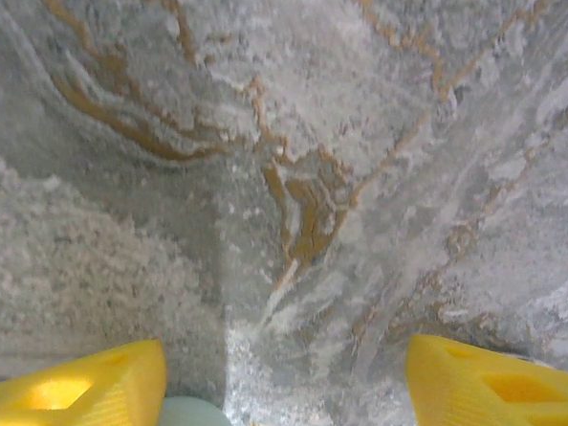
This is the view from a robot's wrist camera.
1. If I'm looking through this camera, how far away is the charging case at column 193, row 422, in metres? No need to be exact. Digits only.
0.10
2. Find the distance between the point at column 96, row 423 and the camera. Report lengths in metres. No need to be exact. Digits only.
0.06
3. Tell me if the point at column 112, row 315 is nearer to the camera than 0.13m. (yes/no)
yes
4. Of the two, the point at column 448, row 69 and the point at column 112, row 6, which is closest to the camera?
point at column 112, row 6
